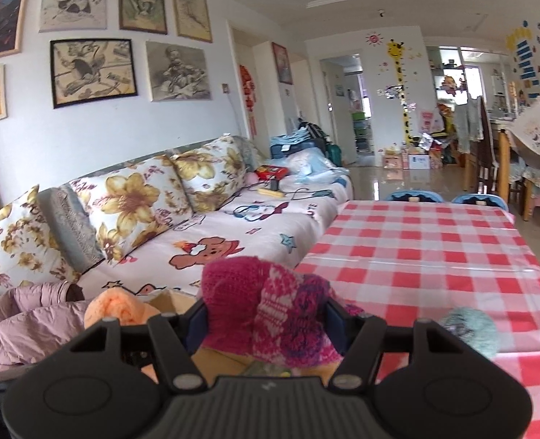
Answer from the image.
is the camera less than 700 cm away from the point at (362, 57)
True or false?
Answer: true
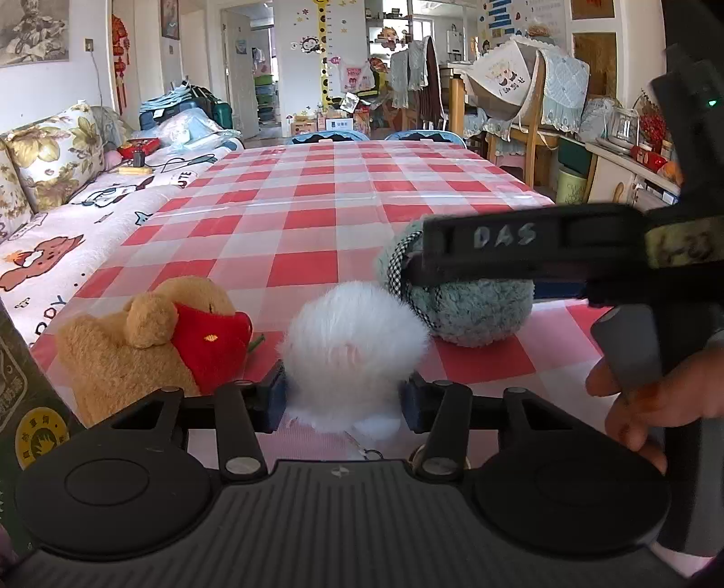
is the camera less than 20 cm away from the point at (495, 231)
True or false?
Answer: true
